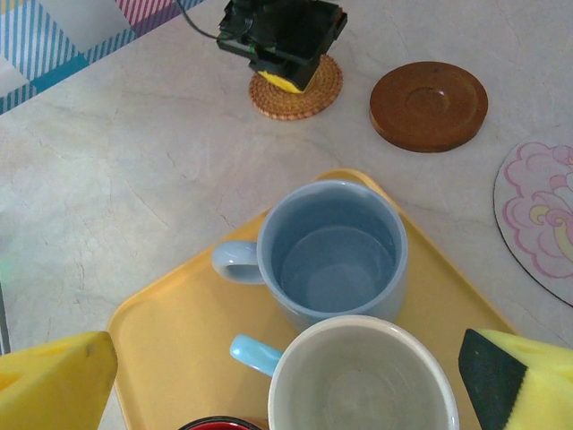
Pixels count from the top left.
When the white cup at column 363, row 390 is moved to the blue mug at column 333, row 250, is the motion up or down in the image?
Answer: up
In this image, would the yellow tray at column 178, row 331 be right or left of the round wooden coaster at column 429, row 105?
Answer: left
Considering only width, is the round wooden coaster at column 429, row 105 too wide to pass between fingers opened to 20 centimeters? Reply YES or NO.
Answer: NO
